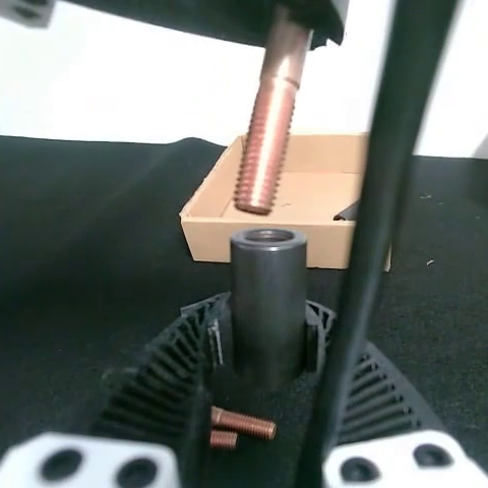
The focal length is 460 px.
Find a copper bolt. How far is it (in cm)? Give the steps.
Position in the image: (288, 43)
Edges: (250, 211), (293, 21)
Span in pixels = √((293 − 250)² + (211 − 21)²) = 195 px
Actual span ≈ 4.2 cm
Distance from the camera = focal length × actual span ÷ span in pixels = 460 × 4.2 ÷ 195 = 9.9 cm
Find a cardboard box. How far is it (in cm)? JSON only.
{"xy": [324, 165], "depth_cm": 42.7}
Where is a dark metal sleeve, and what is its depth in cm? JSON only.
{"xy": [267, 256], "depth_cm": 10.5}
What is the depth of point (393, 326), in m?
0.271
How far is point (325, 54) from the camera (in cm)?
43.1
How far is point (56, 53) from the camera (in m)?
0.522
